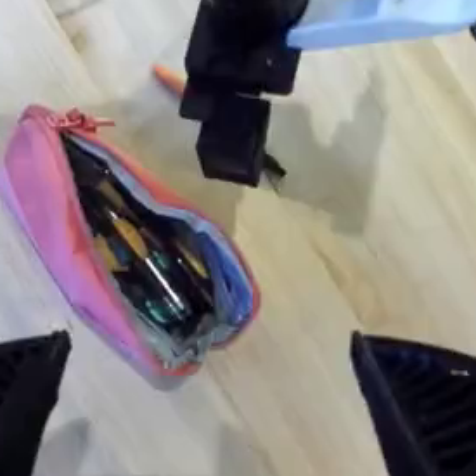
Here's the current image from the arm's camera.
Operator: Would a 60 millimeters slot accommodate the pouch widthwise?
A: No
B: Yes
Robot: A
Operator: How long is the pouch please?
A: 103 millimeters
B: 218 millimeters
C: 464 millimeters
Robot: B
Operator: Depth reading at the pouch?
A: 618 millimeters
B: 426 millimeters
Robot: B
